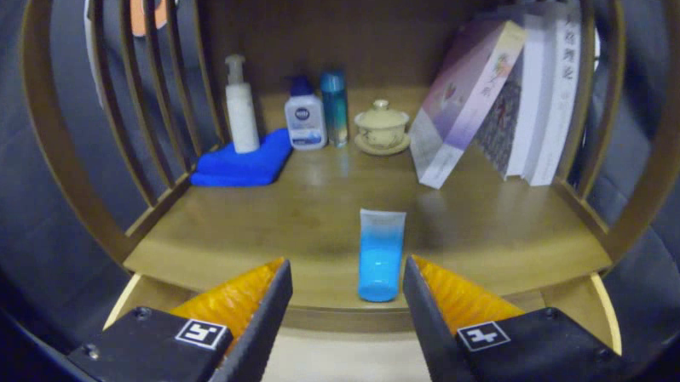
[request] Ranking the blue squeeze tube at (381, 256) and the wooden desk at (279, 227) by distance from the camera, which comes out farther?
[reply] the wooden desk
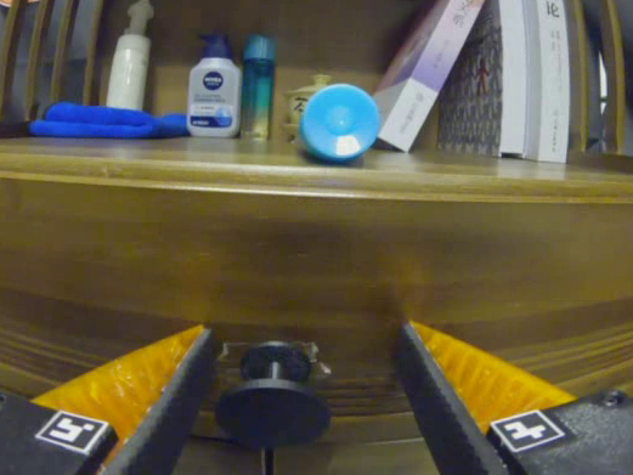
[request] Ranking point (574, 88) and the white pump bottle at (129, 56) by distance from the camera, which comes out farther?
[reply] the white pump bottle at (129, 56)
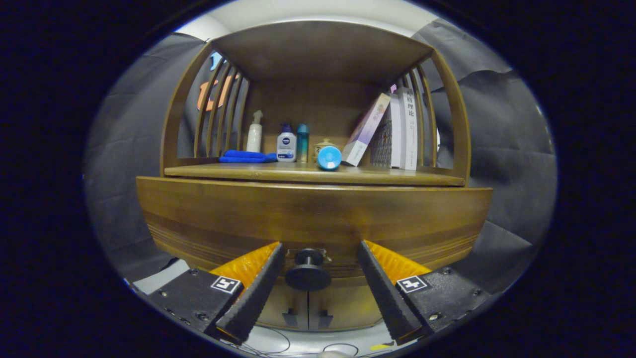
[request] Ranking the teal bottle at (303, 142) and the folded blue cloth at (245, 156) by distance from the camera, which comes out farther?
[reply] the teal bottle
